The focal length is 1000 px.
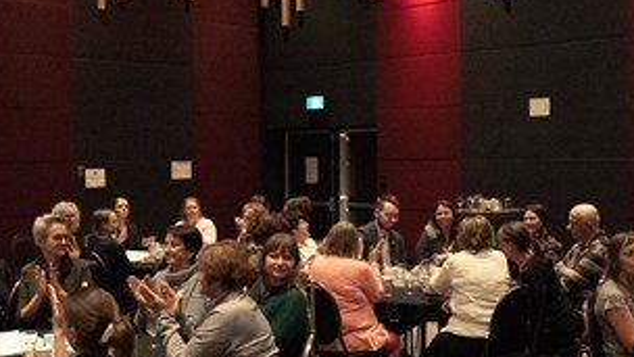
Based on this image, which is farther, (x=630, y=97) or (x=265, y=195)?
(x=265, y=195)

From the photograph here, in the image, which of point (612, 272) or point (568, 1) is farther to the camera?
point (568, 1)

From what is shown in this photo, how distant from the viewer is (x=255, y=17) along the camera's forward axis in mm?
12921

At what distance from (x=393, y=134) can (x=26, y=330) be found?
23.3 feet

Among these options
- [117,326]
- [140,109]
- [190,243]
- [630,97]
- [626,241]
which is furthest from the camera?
[140,109]

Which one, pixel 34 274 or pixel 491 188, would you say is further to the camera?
pixel 491 188

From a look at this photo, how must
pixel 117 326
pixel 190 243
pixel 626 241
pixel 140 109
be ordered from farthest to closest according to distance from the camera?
pixel 140 109
pixel 190 243
pixel 626 241
pixel 117 326

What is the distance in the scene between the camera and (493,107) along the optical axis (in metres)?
10.9

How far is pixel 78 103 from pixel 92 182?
36.3 inches

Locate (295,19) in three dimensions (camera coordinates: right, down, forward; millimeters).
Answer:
(-285, -1973, 12601)

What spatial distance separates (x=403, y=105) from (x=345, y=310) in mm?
5692

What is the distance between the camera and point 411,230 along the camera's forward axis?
38.1 ft

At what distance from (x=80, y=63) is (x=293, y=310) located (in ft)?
23.2

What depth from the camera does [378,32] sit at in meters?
11.9

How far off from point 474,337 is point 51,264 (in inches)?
103

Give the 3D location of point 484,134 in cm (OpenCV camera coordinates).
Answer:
(177, -46, 1100)

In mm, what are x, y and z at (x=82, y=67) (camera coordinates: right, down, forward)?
(-2680, -1270, 11265)

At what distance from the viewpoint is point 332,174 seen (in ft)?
41.7

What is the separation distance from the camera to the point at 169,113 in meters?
12.1

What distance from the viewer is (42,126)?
35.8 feet

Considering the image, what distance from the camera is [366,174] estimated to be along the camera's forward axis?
12.4 metres

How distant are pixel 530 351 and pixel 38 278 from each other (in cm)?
301

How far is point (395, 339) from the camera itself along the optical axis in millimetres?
6473
